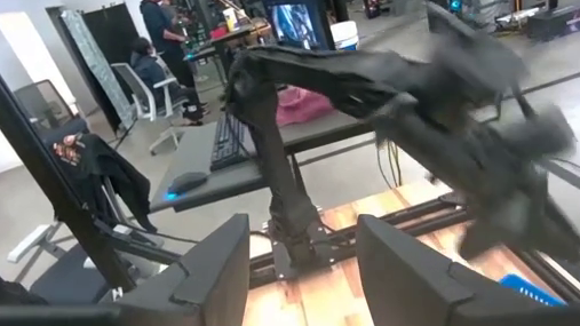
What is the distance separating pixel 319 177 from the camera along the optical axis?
2827 millimetres

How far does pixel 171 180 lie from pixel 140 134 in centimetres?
401.0

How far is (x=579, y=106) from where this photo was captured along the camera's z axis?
2701 mm

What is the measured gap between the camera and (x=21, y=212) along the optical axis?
3810 millimetres

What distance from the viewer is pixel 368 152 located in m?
2.938

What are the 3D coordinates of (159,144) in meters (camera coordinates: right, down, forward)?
(-1.503, -0.211, 4.183)

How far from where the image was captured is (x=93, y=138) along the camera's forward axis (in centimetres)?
167.7

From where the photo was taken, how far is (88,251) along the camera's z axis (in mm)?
665

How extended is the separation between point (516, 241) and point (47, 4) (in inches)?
232.75

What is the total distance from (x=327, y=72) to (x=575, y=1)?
5.486 m

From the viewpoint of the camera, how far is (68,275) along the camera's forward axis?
171.2 centimetres

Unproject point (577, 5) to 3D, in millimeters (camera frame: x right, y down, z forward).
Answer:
(2957, -1628, 3971)

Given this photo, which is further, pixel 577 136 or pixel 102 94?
pixel 102 94

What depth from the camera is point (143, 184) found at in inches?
71.58

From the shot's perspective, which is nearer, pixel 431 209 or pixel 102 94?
pixel 431 209

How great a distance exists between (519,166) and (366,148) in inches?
105.86

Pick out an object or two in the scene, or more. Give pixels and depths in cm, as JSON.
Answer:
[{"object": "table", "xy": [317, 132], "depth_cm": 101.7}]

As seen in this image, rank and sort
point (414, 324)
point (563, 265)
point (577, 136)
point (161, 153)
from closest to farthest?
point (414, 324)
point (563, 265)
point (577, 136)
point (161, 153)
